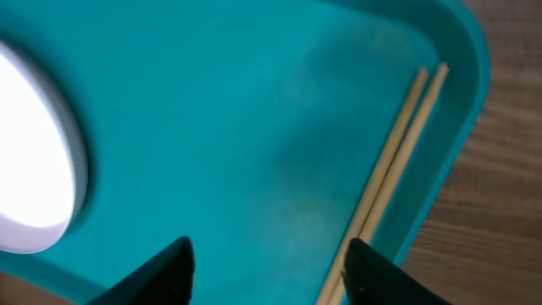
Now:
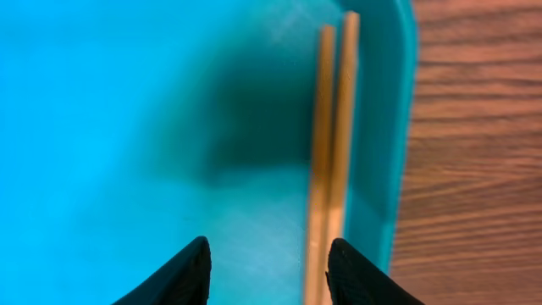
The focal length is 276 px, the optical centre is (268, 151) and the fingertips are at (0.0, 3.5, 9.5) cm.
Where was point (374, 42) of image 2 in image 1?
[453, 90]
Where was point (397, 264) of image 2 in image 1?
[415, 250]
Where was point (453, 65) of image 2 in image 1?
[509, 115]
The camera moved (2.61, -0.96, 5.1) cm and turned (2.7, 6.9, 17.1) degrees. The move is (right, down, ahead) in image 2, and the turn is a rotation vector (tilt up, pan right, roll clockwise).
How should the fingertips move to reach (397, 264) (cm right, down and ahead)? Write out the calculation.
Match in image 1: (415, 250)
Lens distortion: small
Without the rotation = (415, 250) rotated by (-2.7, -6.9, -17.1) degrees = (400, 217)
Parallax in y = 217 - 264 = -47 px
Pixels from centre = 217 - 151 = 66 px
Depth = (focal length * move down - pixels from centre * move ahead) / parallax = (276 * (-0.96) - 66 * 5.1) / (-47) = (-264.96 - 336.6) / (-47) = -601.56 / (-47) = 12.8 cm
Right of the camera = (x - centre x) * depth / focal length = (397 - 268) * 12.8 / 276 = 6.0 cm
Down from the camera = (y - centre y) * depth / focal length = (264 - 151) * 12.8 / 276 = 5.2 cm
Offset = (right, down, depth) - fingertips = (6.0, 5.2, 12.8) - (0.0, 3.5, 9.5) = (6.0, 1.7, 3.3) cm
Between the fingers? no
